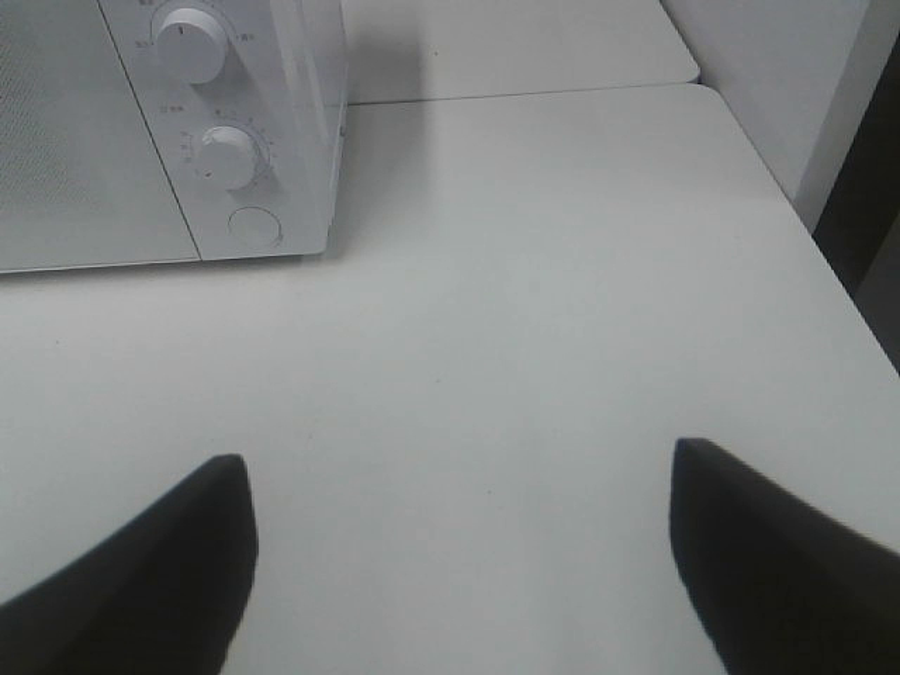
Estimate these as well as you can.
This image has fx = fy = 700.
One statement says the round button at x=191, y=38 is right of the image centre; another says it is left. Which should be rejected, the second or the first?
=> The first.
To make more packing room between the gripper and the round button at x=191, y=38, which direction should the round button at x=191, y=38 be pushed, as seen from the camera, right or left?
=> Left.
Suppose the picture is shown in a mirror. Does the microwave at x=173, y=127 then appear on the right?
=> Yes.
